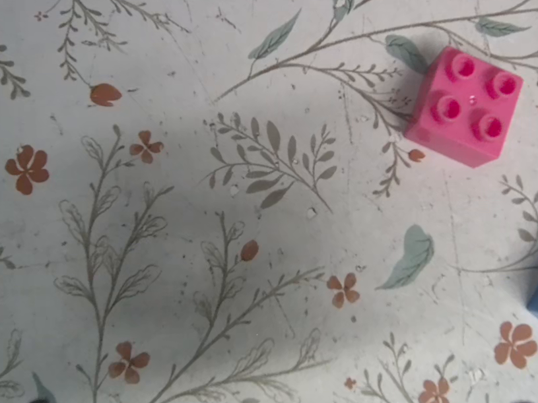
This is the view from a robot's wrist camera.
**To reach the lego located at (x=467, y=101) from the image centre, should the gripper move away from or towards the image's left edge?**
away from

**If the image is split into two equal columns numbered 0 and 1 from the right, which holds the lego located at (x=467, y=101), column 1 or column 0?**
column 0

